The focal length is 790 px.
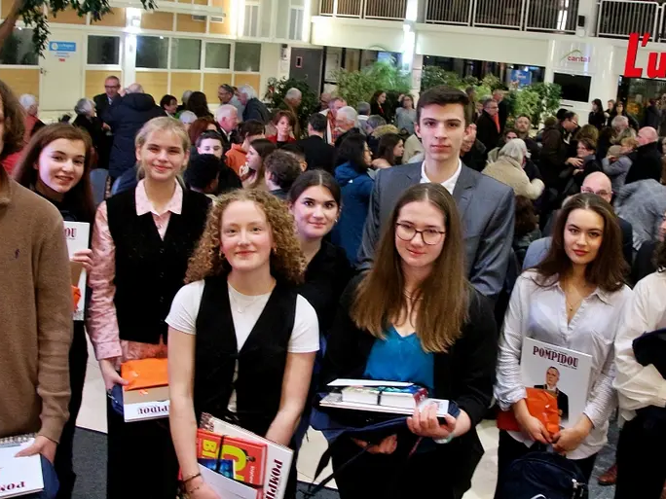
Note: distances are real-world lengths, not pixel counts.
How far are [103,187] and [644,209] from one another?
12.6ft

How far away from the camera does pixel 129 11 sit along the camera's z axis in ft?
56.7

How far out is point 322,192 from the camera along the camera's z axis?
3429 millimetres

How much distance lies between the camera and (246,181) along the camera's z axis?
5.70 meters

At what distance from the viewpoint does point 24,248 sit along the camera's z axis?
2229mm

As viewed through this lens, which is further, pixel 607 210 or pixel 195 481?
pixel 607 210

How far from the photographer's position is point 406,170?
319 cm

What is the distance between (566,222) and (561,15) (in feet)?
62.6

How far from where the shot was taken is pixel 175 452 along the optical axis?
106 inches

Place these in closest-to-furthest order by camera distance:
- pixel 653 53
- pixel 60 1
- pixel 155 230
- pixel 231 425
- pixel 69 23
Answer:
pixel 231 425, pixel 155 230, pixel 60 1, pixel 69 23, pixel 653 53

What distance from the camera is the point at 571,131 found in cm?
1202

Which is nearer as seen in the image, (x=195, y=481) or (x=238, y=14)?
(x=195, y=481)

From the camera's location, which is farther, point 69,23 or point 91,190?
point 69,23

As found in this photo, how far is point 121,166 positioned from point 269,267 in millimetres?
5481

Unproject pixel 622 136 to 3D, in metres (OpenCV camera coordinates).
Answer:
(3.25, -1.27, 8.85)

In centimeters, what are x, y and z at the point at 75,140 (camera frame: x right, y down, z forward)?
(-99, -42, 305)

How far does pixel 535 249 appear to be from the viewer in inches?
156

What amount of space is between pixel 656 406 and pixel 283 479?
1363mm

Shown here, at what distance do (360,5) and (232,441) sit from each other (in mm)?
21837

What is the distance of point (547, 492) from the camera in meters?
2.78

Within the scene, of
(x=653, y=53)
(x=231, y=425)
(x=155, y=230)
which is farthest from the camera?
(x=653, y=53)

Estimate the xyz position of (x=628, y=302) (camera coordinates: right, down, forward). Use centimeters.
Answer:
(109, 20, 292)

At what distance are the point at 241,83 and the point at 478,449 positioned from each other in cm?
1969
